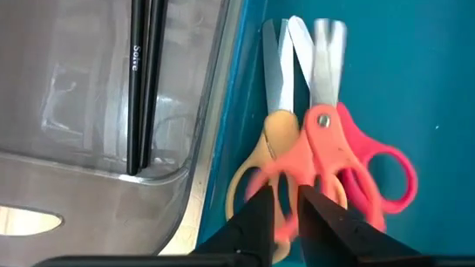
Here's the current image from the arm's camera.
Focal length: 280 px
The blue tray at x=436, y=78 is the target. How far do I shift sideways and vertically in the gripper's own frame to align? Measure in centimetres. Right by 8.9cm, up by 3.9cm
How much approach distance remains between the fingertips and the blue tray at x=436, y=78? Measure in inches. 2.8in
